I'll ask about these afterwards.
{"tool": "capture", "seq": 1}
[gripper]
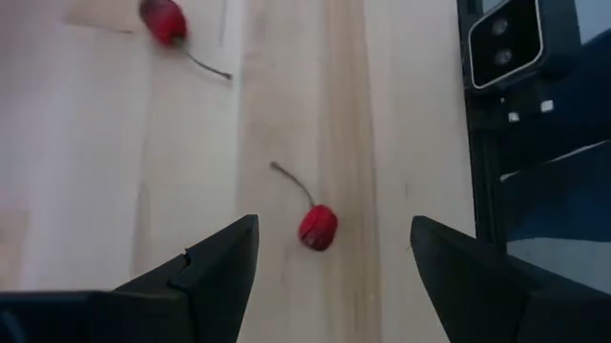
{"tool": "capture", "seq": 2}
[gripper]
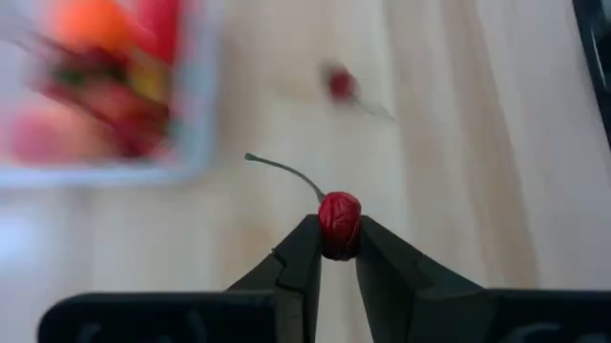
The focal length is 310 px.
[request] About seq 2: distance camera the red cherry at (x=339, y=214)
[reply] 102 mm
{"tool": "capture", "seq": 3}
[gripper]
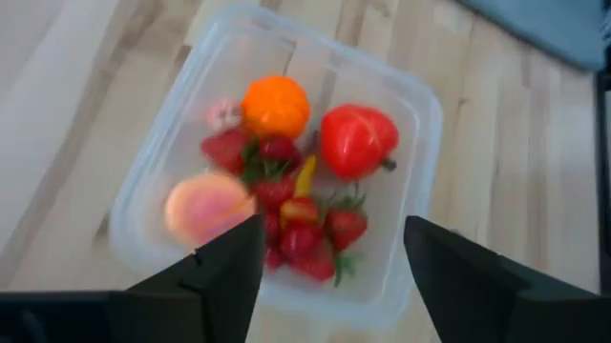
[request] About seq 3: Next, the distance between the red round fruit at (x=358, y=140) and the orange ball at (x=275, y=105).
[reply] 63 mm
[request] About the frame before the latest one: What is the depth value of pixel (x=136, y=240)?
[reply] 214 mm
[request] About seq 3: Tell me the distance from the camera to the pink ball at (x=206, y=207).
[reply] 182 mm
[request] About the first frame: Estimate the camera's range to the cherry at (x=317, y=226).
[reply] 149 mm
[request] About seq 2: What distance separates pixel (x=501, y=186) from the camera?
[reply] 205 mm
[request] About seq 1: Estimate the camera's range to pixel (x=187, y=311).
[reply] 57 mm
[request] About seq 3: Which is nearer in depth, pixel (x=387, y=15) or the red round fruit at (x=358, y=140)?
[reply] the red round fruit at (x=358, y=140)
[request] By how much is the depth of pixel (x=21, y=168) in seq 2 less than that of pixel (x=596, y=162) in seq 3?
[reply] 158 mm
